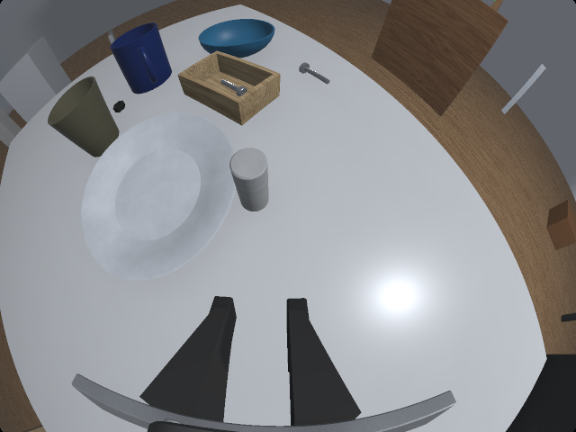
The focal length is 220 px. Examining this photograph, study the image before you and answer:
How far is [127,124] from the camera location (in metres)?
0.258

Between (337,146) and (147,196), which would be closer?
(147,196)

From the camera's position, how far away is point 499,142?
4.601 ft

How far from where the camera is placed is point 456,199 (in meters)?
0.248

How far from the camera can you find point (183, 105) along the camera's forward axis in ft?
0.892

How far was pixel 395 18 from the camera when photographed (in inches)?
43.18

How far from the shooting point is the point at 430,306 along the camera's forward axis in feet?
0.648

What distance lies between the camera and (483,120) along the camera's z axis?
148.4 centimetres

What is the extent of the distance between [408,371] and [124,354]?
0.989 ft

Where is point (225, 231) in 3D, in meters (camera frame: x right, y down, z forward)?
(-0.062, 0.016, 0.214)

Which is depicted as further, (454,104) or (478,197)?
(454,104)

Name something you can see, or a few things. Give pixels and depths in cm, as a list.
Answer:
- bowl (238, 36): 33.4 cm
- bolt (306, 69): 29.8 cm
- tray (235, 75): 28.8 cm
- cup (85, 118): 17.1 cm
- mug (134, 61): 22.2 cm
- nut (119, 106): 25.9 cm

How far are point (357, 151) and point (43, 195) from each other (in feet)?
1.640

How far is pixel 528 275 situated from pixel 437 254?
1.900 m

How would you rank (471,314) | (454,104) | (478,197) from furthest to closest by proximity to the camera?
(454,104)
(478,197)
(471,314)

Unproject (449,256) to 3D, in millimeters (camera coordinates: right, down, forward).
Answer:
(197, 49, 219)

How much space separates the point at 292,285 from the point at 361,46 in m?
2.360

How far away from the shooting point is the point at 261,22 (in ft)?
1.019
